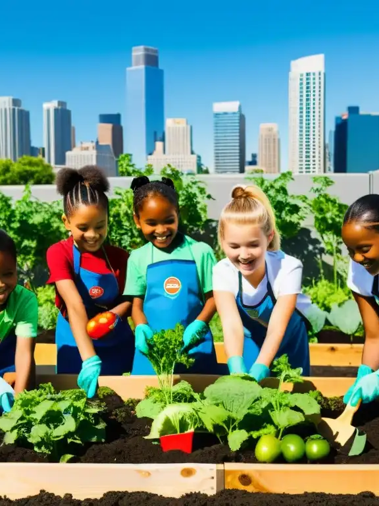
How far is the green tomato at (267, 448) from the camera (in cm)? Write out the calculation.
Endpoints: (267, 434), (267, 463)
True size ~ 10.1 cm
Size in the image = 463 - 434 = 29 px
Focal length ~ 690 px
Depth = focal length * true size / size in the image = 690 * 10.1 / 29 = 240.3 cm
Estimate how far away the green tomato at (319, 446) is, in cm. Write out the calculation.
Endpoints: (317, 435), (317, 461)
True size ~ 9.1 cm
Size in the image = 461 - 435 = 26 px
Depth = focal length * true size / size in the image = 690 * 9.1 / 26 = 241.5 cm
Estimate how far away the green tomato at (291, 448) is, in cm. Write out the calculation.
Endpoints: (292, 433), (292, 462)
True size ~ 10.0 cm
Size in the image = 462 - 433 = 29 px
Depth = focal length * true size / size in the image = 690 * 10.0 / 29 = 237.9 cm
